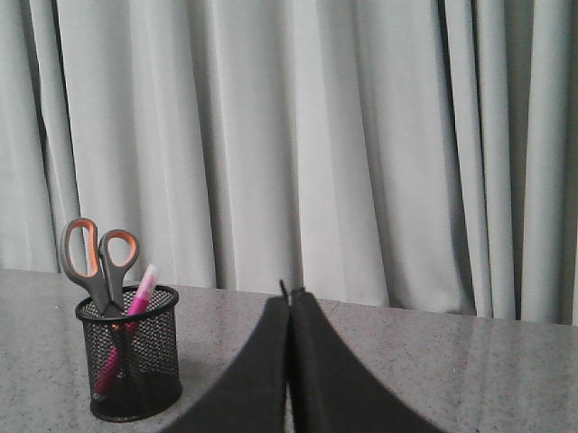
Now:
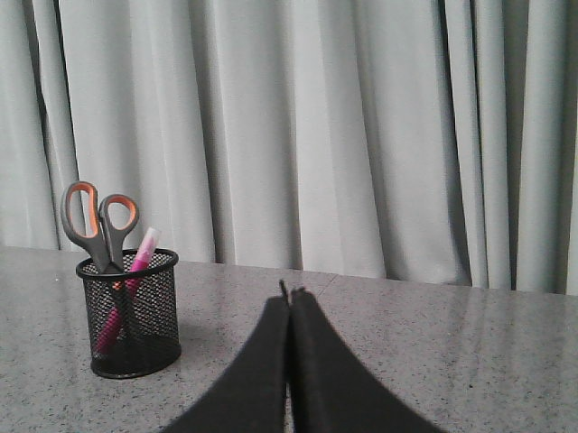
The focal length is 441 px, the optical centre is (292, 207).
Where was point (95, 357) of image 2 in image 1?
[94, 399]
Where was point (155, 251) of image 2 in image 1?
[156, 288]
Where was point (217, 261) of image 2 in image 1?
[217, 286]
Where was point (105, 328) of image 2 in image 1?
[104, 369]
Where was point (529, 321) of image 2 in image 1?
[535, 355]
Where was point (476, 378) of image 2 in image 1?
[483, 422]
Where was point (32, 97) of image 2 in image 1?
[32, 119]
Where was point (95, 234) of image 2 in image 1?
[95, 272]
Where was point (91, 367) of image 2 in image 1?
[91, 409]
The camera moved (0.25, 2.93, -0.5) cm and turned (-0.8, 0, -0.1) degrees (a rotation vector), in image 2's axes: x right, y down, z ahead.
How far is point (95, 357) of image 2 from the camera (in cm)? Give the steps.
Match in image 1: (94, 399)
Lens distortion: small
Without the rotation = (94, 399) rotated by (0.8, 0, 0.1) degrees = (95, 391)
Parallax in y = 391 - 357 = 34 px
Pixels from centre = 391 - 207 = 184 px
Depth = (focal length * move down - pixels from centre * move ahead) / parallax = (441 * 2.93 - 184 * (-0.5)) / 34 = (1292.13 - (-92)) / 34 = 1384.13 / 34 = 40.7 cm
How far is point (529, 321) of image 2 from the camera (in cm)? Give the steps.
Match in image 1: (535, 355)
Lens distortion: small
Without the rotation = (535, 355) rotated by (0.8, 0, 0.1) degrees = (534, 349)
Parallax in y = 349 - 321 = 28 px
Pixels from centre = 349 - 207 = 142 px
Depth = (focal length * move down - pixels from centre * move ahead) / parallax = (441 * 2.93 - 142 * (-0.5)) / 28 = (1292.13 - (-71)) / 28 = 1363.13 / 28 = 48.7 cm
